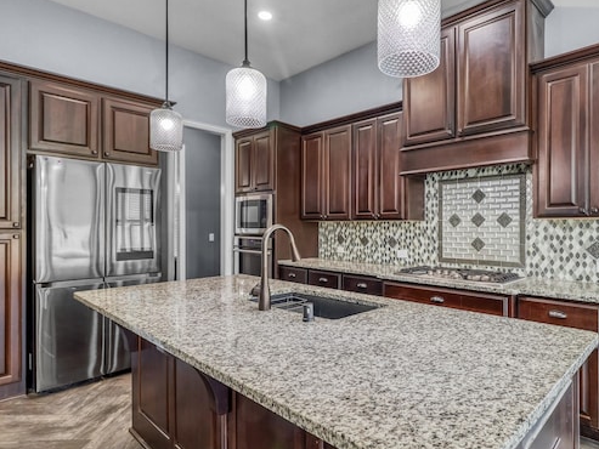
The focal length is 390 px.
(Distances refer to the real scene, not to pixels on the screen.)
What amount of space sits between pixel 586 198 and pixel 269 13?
2897 mm

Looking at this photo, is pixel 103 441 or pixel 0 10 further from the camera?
pixel 0 10

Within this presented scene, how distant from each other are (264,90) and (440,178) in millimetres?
2001

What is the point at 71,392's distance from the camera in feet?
10.2

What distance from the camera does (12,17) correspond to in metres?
3.32

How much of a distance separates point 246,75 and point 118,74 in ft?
7.94

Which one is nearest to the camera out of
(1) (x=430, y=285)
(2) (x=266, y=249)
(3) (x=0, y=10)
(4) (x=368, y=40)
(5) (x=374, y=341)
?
(5) (x=374, y=341)

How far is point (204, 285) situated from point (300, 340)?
130 centimetres

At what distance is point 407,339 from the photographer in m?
1.25

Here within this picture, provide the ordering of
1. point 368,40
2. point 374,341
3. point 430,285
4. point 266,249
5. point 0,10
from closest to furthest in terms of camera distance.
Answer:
point 374,341
point 266,249
point 430,285
point 0,10
point 368,40

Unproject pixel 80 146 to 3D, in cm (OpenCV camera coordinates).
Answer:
(-172, -62, 327)

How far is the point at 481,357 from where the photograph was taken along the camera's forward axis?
106 cm

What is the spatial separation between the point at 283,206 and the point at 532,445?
133 inches

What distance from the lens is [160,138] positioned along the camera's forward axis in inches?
98.0

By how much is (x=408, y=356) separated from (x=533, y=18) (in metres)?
2.68

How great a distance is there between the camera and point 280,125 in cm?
414

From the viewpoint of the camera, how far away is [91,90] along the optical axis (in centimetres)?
332

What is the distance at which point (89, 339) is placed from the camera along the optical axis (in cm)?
323

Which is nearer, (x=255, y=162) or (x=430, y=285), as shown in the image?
(x=430, y=285)

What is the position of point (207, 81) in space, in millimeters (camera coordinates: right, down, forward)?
(-1000, -1568, 4433)

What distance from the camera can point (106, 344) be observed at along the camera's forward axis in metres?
3.32

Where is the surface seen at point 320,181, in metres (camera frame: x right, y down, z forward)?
(0.23, -0.45, 4.08)

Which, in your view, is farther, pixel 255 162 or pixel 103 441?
pixel 255 162
